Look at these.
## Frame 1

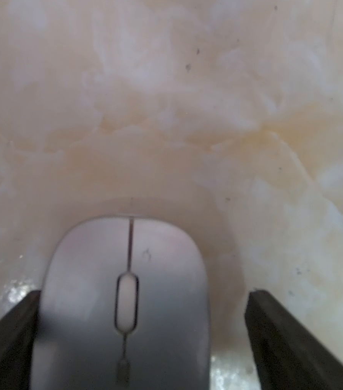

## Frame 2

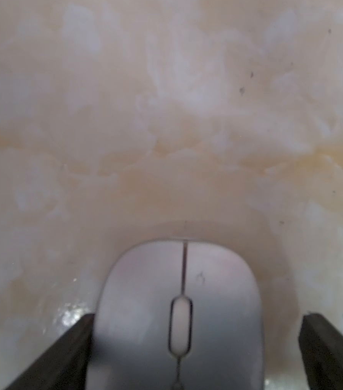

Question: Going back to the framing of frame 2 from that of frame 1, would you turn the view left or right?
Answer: Left.

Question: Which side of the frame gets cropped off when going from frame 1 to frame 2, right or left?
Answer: Right.

